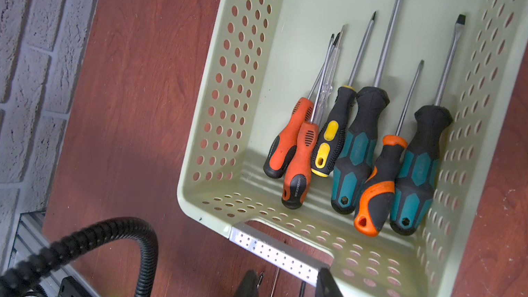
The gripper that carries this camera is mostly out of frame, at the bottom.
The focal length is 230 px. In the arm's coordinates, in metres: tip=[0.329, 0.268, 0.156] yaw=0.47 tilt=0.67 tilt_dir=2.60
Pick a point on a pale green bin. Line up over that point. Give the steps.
Pale green bin: pixel (234, 91)
Where the gripper would land: (350, 222)
Error right in the image ≈ -0.107 m
Error up in the image ≈ 0.122 m
Image right, in the arm's axes = (cos(yaw), sin(yaw)) = (cos(0.47), sin(0.47)) = (0.892, 0.453)
Image up, in the arm's axes = (-sin(yaw), cos(yaw)) = (-0.453, 0.892)
Move = error right · image right + error up · image up = -0.107 · (0.892, 0.453) + 0.122 · (-0.453, 0.892) = (-0.151, 0.060) m
Goal = tip + move = (0.329, 0.268) + (-0.151, 0.060) = (0.178, 0.328) m
Distance to move = √((-0.151)² + 0.060²) = 0.162 m
Lined up to begin with (within 0.02 m)? 0.162 ≥ 0.02, so no
